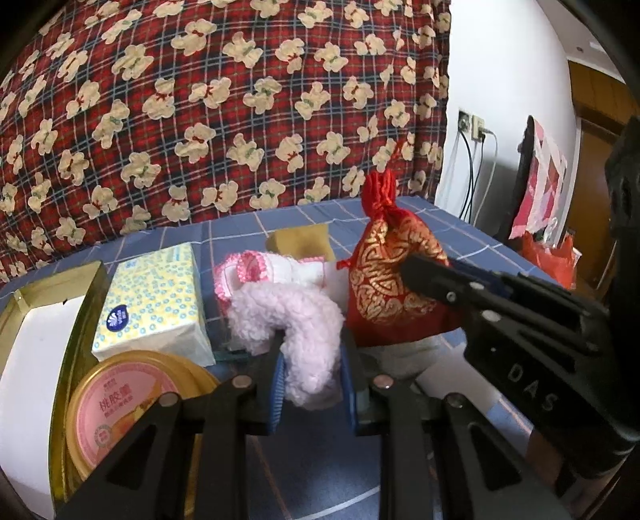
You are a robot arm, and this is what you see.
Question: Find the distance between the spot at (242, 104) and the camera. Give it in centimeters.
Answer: Approx. 34.3 cm.

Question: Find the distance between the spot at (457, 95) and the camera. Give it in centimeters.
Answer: Approx. 50.9 cm.

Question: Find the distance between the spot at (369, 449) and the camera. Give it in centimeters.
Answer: Approx. 12.3 cm.

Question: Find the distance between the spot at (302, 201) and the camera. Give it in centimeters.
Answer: Approx. 51.7 cm.

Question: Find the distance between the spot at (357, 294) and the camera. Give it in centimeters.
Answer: Approx. 14.6 cm.

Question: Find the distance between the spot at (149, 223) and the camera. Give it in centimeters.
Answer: Approx. 39.0 cm.

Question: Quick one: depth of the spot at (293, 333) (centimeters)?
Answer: Approx. 10.0 cm.

